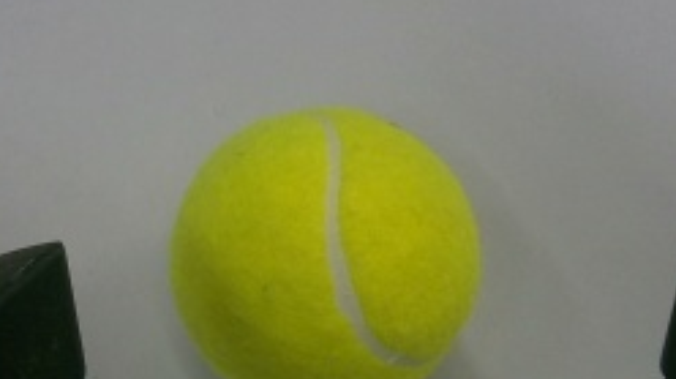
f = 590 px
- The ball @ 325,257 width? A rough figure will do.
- The ball @ 325,257: about 6 centimetres.
